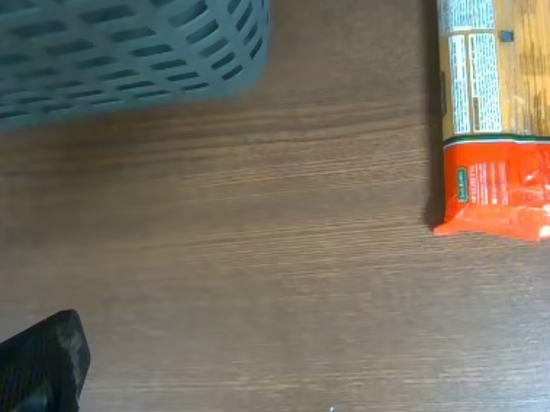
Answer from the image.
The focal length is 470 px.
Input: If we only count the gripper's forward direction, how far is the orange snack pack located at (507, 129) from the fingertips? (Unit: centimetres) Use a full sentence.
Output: The fingertips would draw level with the orange snack pack located at (507, 129) after a forward move of 23.1 cm.
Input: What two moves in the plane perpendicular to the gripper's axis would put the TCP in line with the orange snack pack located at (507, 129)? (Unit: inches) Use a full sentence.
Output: To center the orange snack pack located at (507, 129) on the tool axis, the gripper moves 5.0 in to the right and 1.6 in down.
